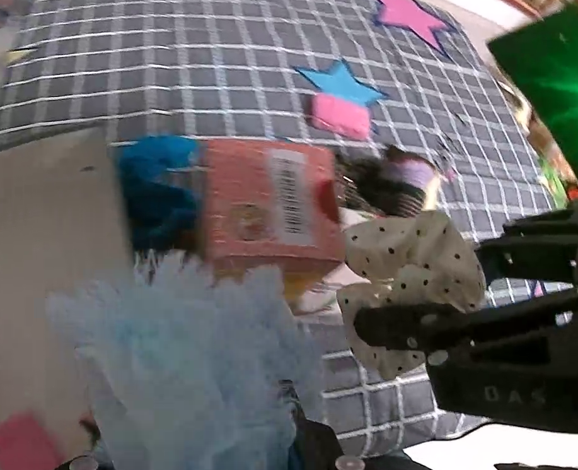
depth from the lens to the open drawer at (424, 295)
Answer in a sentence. I don't see any open drawer in this image.
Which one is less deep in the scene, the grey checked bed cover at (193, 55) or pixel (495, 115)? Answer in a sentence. That would be the grey checked bed cover at (193, 55).
